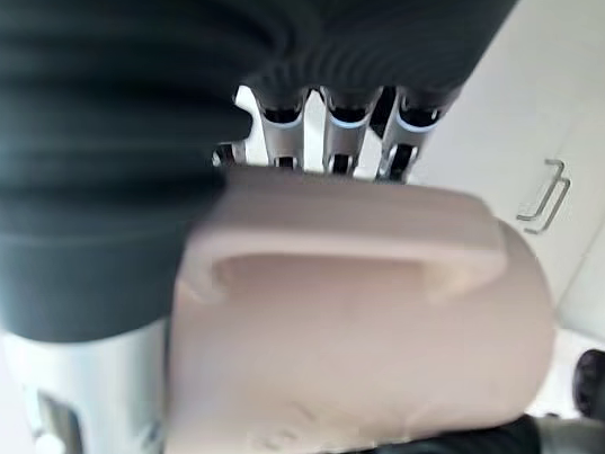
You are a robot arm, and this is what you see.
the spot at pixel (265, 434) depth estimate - 86 millimeters
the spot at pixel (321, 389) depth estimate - 88 millimeters
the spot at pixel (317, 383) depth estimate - 88 millimeters
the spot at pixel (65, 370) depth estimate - 67 millimeters
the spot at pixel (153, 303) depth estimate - 69 millimeters
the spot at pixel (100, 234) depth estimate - 55 millimeters
